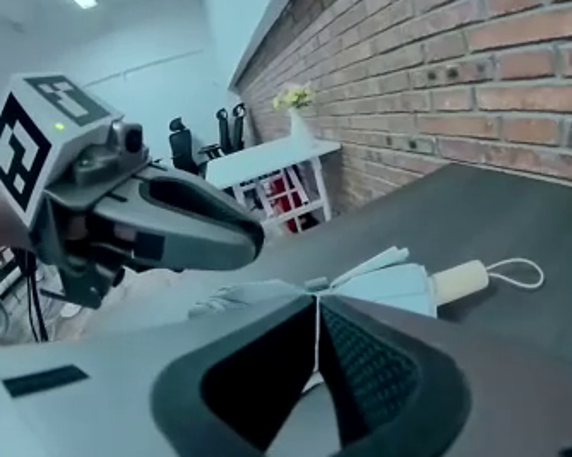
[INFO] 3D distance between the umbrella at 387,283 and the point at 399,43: 61 cm
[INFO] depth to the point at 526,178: 36 cm
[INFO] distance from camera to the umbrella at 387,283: 21 cm
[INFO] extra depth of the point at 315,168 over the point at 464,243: 78 cm
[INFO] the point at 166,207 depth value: 16 cm
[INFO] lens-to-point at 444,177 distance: 48 cm
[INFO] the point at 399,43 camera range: 50 cm
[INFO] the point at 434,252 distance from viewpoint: 31 cm
